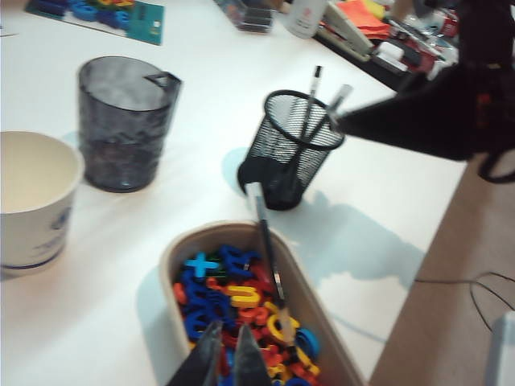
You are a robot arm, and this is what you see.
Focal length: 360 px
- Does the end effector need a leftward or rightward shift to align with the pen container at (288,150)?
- Right
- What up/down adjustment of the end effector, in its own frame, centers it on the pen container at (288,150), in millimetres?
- Down: 53 mm
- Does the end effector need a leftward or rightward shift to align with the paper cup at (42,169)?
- Left
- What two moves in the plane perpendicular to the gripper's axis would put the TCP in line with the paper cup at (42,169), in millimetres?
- Left: 153 mm; down: 34 mm
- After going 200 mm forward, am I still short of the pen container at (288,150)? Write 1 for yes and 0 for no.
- 1
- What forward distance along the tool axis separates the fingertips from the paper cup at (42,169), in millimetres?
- ~175 mm
